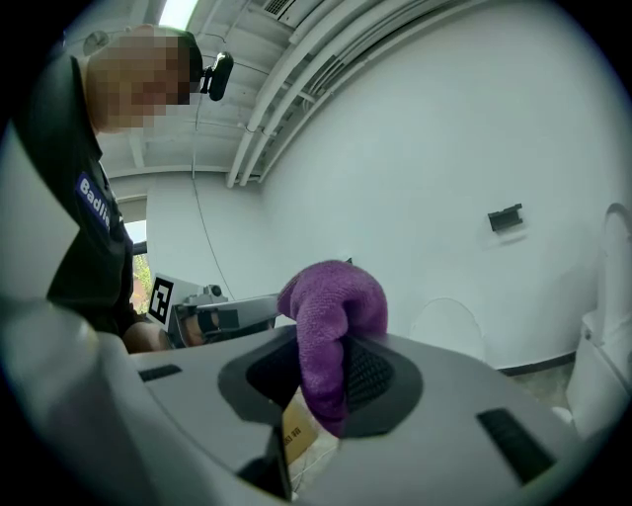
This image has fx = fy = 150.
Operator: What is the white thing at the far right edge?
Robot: A toilet
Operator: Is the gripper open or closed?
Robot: The gripper is closed on a cloth.
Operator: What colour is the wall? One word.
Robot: White
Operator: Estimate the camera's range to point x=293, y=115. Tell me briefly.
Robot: It's 1.37 metres away.
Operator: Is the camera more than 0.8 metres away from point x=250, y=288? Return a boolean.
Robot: true
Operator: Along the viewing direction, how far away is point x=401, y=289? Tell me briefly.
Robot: Roughly 0.94 metres from the viewpoint.
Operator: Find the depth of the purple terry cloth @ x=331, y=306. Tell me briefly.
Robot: Close to 0.08 metres.
